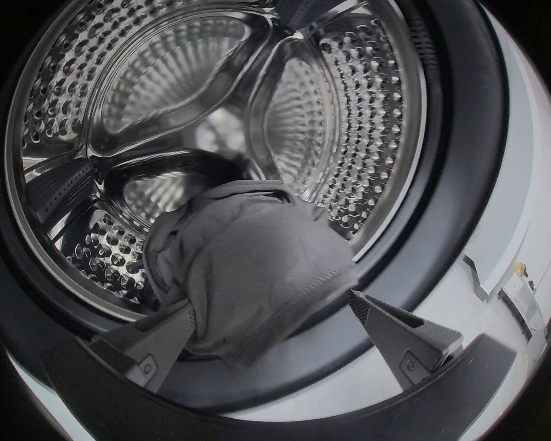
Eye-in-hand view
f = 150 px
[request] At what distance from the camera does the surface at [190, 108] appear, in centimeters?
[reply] 16.6 cm.
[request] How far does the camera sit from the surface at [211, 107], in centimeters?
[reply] 17.4 cm.
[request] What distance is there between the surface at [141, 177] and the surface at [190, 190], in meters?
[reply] 0.096 m.
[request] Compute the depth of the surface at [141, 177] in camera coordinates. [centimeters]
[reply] 20.1 cm.
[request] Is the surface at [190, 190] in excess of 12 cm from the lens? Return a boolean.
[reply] True
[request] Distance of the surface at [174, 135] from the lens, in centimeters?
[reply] 18.2 cm.
